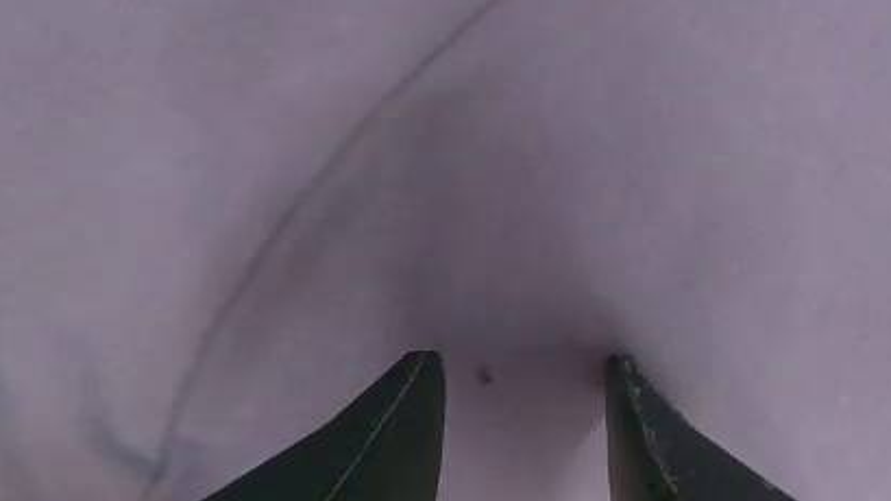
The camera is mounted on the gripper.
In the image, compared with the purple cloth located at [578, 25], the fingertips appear lower.
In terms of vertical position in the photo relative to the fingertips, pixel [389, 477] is further down.
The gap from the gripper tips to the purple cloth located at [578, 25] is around 5.9 centimetres.
